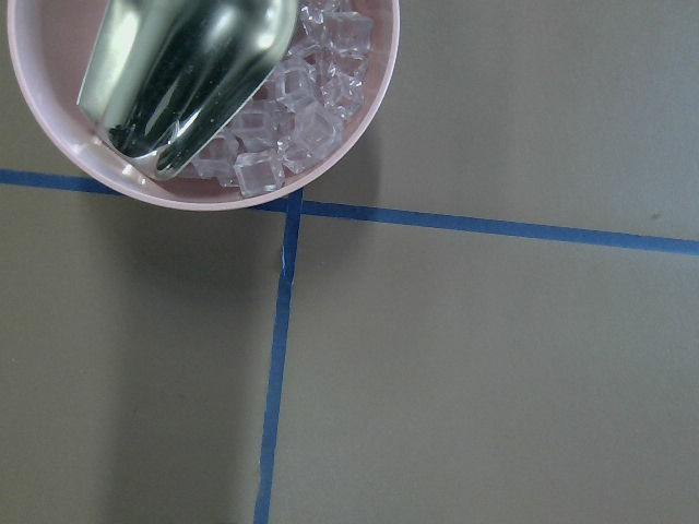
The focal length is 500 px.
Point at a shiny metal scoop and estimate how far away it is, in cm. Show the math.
Pixel: (186, 60)
Edge pixels: (80, 90), (257, 90)
Apparent size = 257 − 80 = 177 px
Real size ≈ 10.3 cm
Depth = focal length × real size ÷ apparent size = 500 × 10.3 ÷ 177 = 29.1 cm
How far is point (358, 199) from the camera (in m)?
0.356
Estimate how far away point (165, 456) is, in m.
0.347
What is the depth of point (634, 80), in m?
0.367
